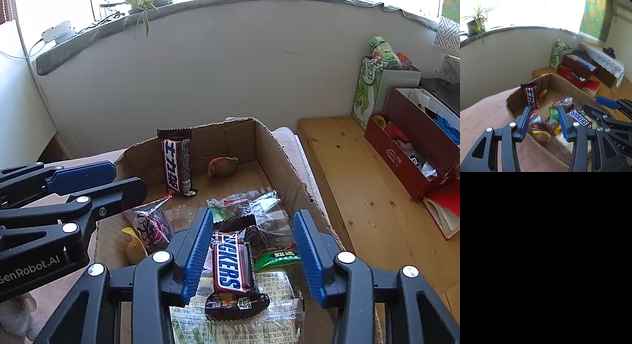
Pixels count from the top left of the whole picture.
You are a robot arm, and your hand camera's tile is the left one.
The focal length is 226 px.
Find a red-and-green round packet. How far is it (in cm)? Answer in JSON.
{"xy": [223, 166], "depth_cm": 26.5}
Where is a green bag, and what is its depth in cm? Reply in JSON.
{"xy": [387, 56], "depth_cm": 54.2}
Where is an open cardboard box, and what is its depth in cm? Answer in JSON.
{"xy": [281, 161], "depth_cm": 20.6}
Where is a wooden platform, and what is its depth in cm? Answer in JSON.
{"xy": [378, 218], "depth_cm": 47.2}
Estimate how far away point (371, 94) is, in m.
0.64
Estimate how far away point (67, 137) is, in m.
0.68
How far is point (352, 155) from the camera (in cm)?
64.1
